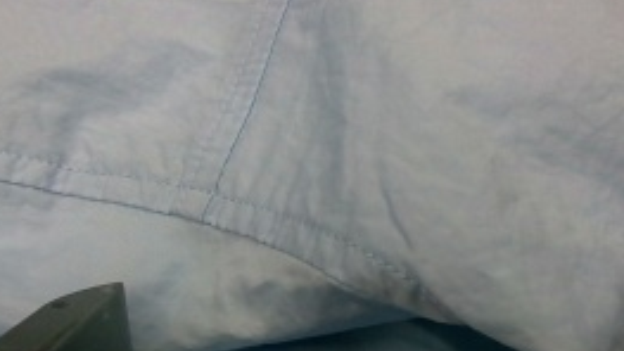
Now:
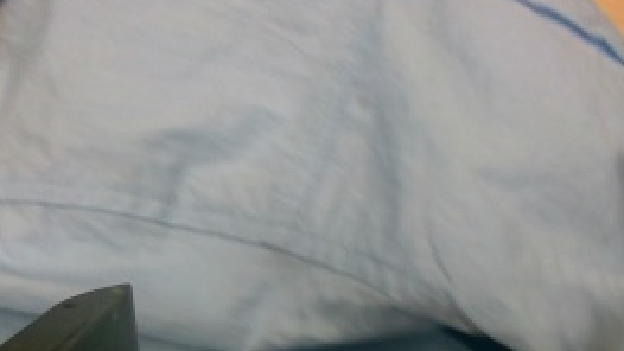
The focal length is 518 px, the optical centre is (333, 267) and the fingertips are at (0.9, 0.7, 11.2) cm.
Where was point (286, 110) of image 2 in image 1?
[209, 44]
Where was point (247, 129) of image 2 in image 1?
[160, 68]
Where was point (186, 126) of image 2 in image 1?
[79, 66]
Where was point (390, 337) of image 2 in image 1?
[335, 331]
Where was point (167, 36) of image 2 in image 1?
out of view
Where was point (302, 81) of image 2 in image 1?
[231, 8]
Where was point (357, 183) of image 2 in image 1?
[293, 127]
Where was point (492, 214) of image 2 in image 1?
[471, 152]
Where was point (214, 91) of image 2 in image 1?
[118, 21]
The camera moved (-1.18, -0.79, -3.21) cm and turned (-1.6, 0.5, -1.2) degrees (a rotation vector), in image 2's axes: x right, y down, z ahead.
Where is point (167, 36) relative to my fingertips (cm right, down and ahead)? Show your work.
Match in image 1: out of view, so can't triangulate
Depth by eye ≈ 15.8 cm
Right of the camera = (x - centre x) * depth / focal length = (167 - 333) * 15.8 / 518 = -5.1 cm
Down from the camera = (y - centre y) * depth / focal length = (36 - 267) * 15.8 / 518 = -7.0 cm
Offset = (right, down, depth) - fingertips = (-5.1, -7.0, 15.8) - (0.9, 0.7, 11.2) = (-6.0, -7.7, 4.6) cm
Between the fingers? no
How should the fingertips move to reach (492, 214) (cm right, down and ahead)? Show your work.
Match in image 1: (471, 152)
Lens distortion: small
Corrected for the turn = (471, 152) rotated by (1.6, -0.5, 1.2) degrees = (470, 140)
Disparity in y = 140 - 214 = -74 px
Pixels from centre = 140 - 267 = -127 px
Depth = (focal length * move down - pixels from centre * move ahead) / disparity = (518 * (-0.79) - (-127) * (-3.21)) / (-74) = (-409.22 - 407.67) / (-74) = -816.89 / (-74) = 11.0 cm
Right of the camera = (x - centre x) * depth / focal length = (492 - 333) * 11.0 / 518 = 3.4 cm
Down from the camera = (y - centre y) * depth / focal length = (214 - 267) * 11.0 / 518 = -1.1 cm
Offset = (right, down, depth) - fingertips = (3.4, -1.1, 11.0) - (0.9, 0.7, 11.2) = (2.5, -1.8, -0.2) cm
Between the fingers? maybe
